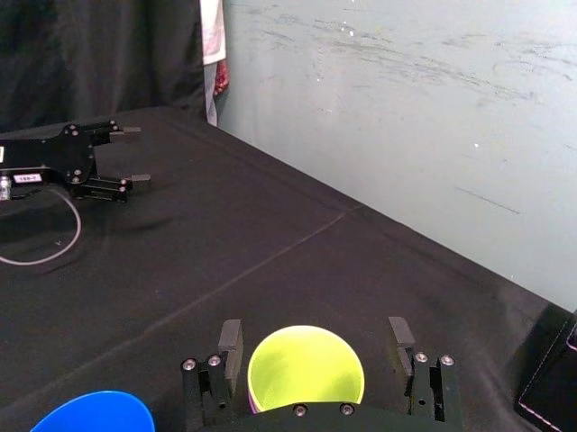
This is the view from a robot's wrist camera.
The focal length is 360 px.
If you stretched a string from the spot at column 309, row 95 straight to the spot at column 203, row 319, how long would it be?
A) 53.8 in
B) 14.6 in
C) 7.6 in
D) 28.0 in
D) 28.0 in
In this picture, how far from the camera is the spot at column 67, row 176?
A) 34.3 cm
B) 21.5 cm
A) 34.3 cm
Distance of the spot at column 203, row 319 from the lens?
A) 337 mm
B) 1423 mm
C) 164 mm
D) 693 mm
A) 337 mm
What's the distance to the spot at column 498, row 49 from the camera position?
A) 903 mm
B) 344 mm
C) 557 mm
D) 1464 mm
C) 557 mm
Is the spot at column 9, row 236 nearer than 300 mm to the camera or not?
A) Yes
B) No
B) No
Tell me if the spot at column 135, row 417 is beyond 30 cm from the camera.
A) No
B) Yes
A) No
